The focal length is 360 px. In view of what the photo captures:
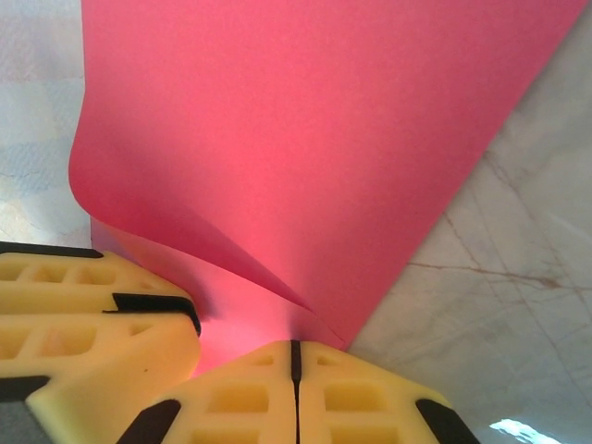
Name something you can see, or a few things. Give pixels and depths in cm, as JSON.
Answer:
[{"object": "sheet", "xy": [314, 120], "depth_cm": 6.6}]

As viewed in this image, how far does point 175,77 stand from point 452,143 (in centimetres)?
6.1

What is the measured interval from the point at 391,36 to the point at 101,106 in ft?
0.271

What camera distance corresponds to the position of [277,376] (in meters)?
0.071

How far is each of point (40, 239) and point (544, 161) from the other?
0.190m

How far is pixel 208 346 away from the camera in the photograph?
0.118 metres

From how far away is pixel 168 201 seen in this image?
0.100 meters

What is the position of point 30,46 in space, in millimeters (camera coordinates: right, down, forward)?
(-79, -53, 109)

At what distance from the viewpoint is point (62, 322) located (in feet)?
0.275

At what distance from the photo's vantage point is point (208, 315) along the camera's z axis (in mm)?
111

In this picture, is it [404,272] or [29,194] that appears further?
[29,194]

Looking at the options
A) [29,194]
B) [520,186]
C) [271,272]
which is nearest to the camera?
[520,186]

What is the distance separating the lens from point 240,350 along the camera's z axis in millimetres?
109

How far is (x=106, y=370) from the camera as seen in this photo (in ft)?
0.246

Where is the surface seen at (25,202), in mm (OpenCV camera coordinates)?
(-117, -9, 158)

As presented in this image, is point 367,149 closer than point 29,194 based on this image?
Yes

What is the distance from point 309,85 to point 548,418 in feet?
0.237

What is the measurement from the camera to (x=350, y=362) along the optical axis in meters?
0.077
